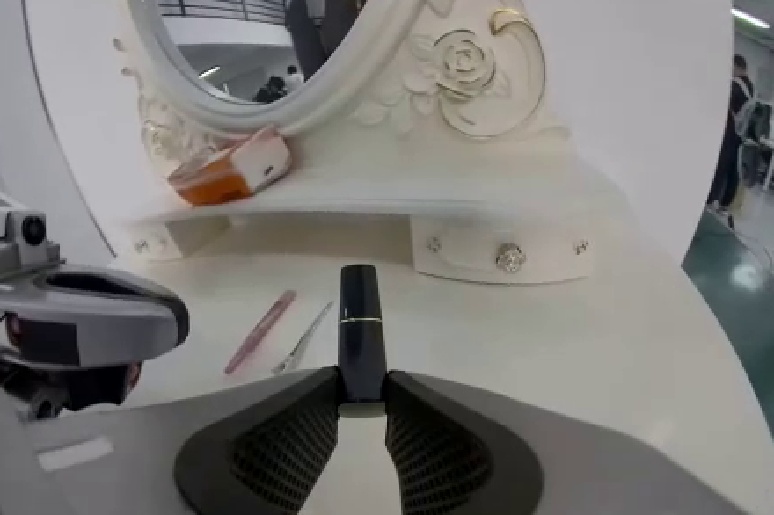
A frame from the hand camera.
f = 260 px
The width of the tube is 2.0 cm.
